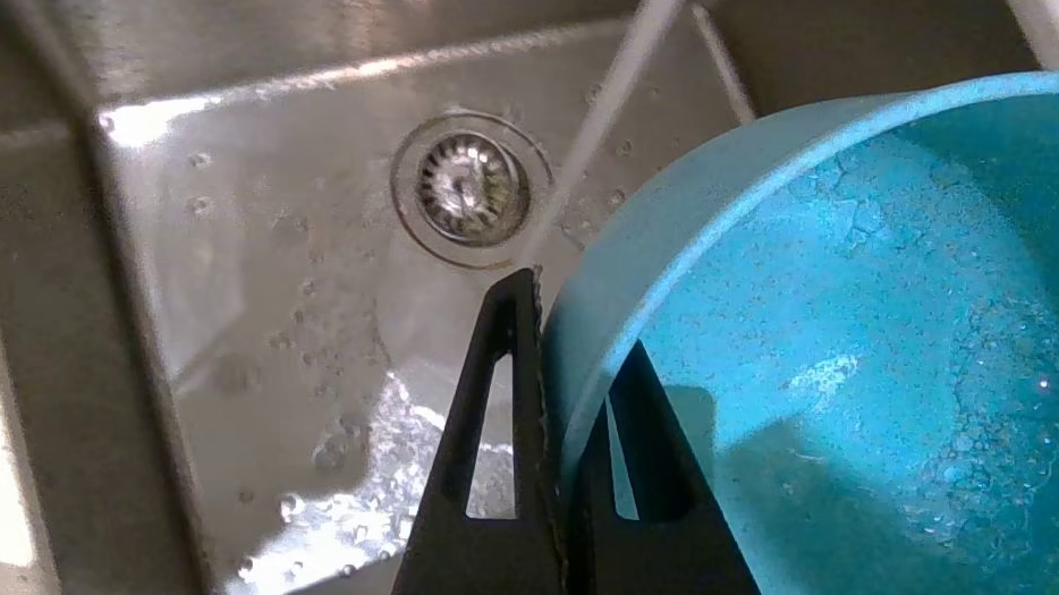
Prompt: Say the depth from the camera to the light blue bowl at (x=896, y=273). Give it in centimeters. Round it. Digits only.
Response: 15

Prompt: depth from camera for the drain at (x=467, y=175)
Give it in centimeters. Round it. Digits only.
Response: 52

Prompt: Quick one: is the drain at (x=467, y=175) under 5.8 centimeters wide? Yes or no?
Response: no

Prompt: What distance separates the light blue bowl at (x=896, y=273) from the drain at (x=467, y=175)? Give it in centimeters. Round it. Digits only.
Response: 39

